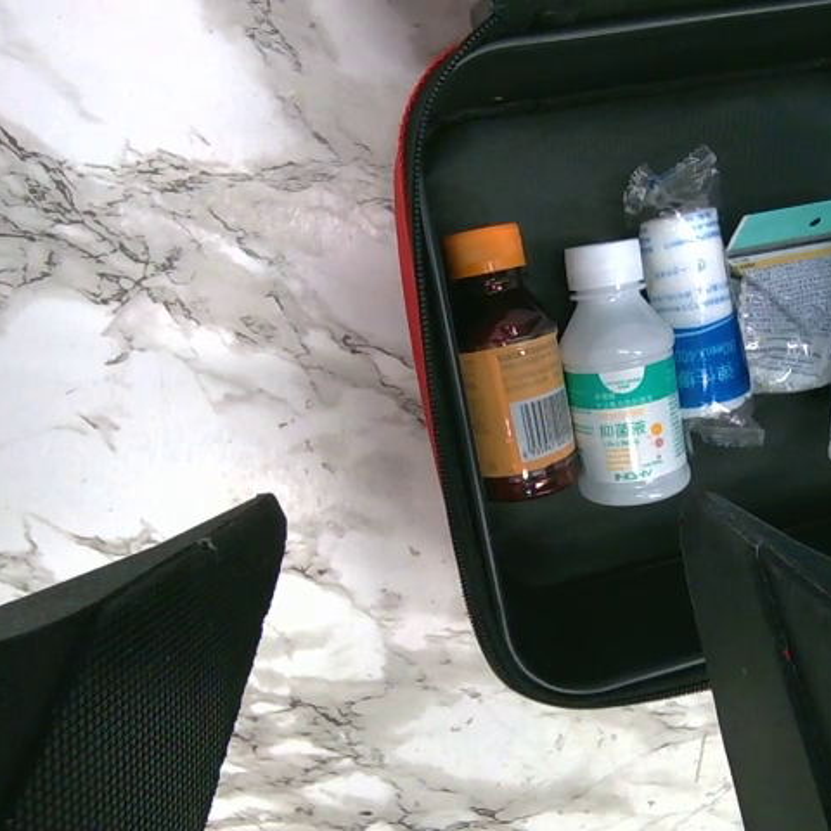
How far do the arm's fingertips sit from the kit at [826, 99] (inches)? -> About 10.1 inches
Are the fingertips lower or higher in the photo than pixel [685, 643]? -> Higher
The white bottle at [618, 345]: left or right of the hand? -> Right
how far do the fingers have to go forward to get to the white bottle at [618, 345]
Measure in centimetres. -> About 10.2 centimetres
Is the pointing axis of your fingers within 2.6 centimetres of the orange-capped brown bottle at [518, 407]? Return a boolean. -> False
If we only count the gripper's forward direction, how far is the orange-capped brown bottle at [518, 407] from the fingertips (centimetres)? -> About 8.1 centimetres
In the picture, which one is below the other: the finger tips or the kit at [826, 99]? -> The finger tips
